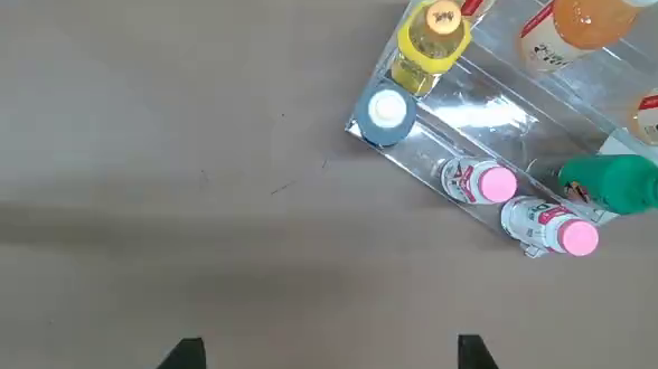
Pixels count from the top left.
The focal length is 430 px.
Which way and how far, horizontally and vertically, to line the fingers up with the green bottle? Give it in cm. Approximately 27.6 centimeters to the right and 2.4 centimeters up.
Given the gripper's current pointing direction, how far ahead of the fingertips is the green bottle? Give it in cm. Still 28.5 centimeters.
